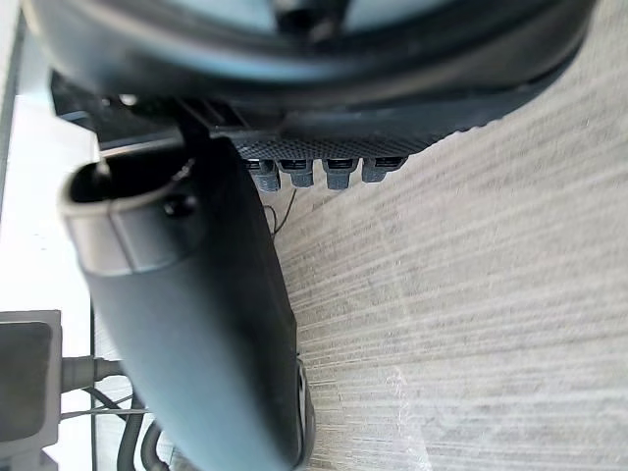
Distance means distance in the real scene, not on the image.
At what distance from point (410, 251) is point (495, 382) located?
31.3 centimetres

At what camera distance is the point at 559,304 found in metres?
0.51

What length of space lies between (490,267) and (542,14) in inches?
25.19

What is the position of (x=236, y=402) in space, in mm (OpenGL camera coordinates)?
(-15, -32, -57)

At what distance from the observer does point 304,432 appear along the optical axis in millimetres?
72

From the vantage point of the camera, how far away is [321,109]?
57mm

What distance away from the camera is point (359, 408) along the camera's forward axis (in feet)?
2.61

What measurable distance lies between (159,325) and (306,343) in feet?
3.20

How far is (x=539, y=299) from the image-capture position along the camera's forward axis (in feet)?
1.75

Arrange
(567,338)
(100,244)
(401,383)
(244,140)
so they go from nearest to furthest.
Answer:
1. (100,244)
2. (244,140)
3. (567,338)
4. (401,383)

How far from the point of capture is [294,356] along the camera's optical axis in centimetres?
7.1

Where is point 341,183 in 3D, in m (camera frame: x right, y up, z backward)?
(0.011, 0.024, -0.130)

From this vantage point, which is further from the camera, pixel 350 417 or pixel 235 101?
pixel 350 417

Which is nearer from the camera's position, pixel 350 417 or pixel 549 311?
pixel 549 311

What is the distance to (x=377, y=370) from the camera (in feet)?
2.51

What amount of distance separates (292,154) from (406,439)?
82.4 cm

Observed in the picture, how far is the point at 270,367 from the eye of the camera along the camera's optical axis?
60mm

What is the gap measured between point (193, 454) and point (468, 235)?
66.6cm

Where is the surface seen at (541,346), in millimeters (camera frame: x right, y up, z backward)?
(402, -196, -528)

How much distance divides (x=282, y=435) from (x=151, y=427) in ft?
3.13

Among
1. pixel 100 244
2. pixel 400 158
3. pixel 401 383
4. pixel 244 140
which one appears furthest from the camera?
pixel 401 383

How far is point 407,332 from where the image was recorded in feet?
2.34

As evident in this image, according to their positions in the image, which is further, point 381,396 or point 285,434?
point 381,396
